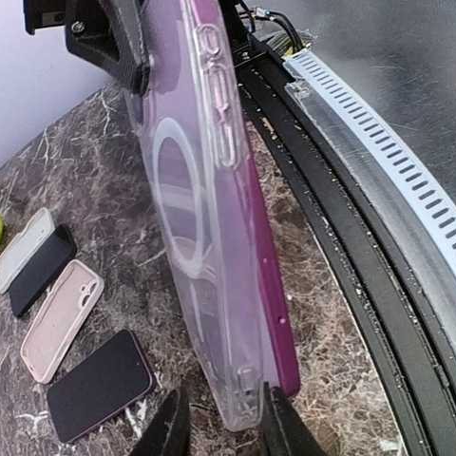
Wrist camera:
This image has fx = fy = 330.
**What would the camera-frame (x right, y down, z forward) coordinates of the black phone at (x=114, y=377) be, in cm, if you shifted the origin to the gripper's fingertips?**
(-10.2, 8.9, 19.0)

